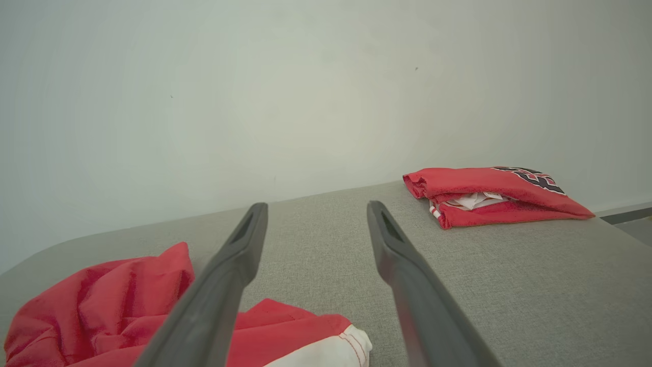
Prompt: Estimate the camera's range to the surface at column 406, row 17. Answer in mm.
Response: 523

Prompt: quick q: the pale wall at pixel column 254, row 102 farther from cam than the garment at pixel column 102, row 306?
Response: Yes

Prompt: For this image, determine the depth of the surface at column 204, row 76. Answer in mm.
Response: 567

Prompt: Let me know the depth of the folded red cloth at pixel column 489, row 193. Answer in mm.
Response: 328

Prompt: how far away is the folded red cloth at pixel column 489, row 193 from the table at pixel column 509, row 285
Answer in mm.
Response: 134

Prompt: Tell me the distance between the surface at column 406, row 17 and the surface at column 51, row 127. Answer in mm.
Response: 909

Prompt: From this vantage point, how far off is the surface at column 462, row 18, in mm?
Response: 522

